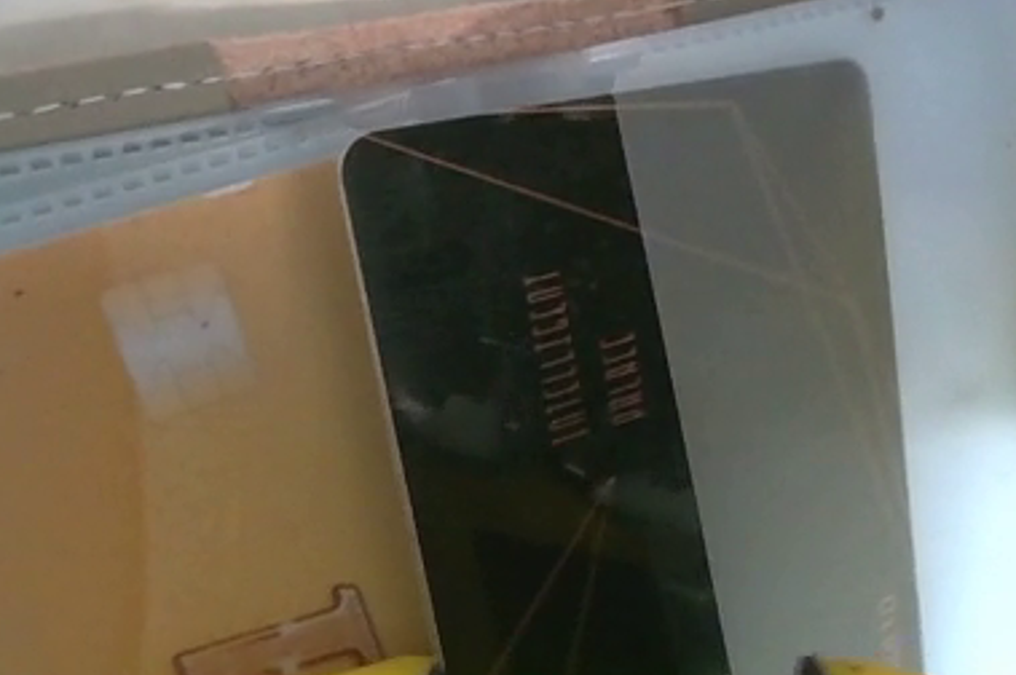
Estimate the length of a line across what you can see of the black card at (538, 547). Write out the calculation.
Physical size ≈ 2.6 cm
Edges: (425, 571), (698, 515)
Size in pixels = sqrt((698 - 425)^2 + (571 - 515)^2) = 279 px
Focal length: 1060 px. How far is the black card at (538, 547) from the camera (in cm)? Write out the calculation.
Distance = focal length * physical size / size in pixels = 1060 * 2.6 / 279 = 9.9 cm
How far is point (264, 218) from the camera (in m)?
0.09
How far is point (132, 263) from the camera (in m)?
0.09
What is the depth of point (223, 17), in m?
0.09
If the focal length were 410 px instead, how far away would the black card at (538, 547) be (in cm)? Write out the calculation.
Distance = focal length * physical size / size in pixels = 410 * 2.6 / 279 = 3.8 cm
